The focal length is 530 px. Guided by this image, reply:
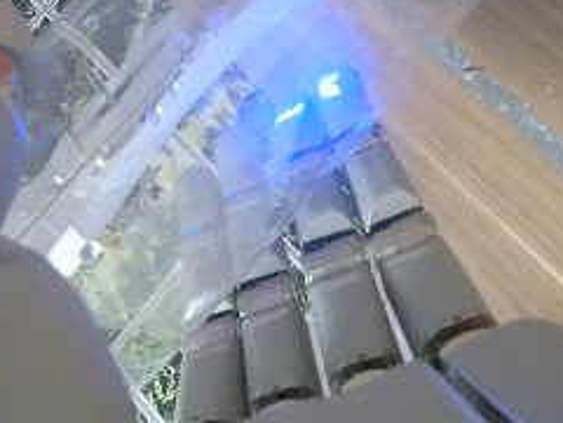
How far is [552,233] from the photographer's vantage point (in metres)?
0.29

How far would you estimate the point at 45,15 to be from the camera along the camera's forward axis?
626 millimetres

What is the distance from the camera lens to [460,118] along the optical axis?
0.29 meters

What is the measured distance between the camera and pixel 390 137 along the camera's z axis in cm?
38.0

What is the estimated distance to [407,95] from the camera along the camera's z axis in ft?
1.05

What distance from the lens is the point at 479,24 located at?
0.760 ft

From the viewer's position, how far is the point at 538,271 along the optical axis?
0.34m

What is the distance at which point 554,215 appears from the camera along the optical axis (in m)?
0.28

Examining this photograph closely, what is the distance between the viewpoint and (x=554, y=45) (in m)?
0.21
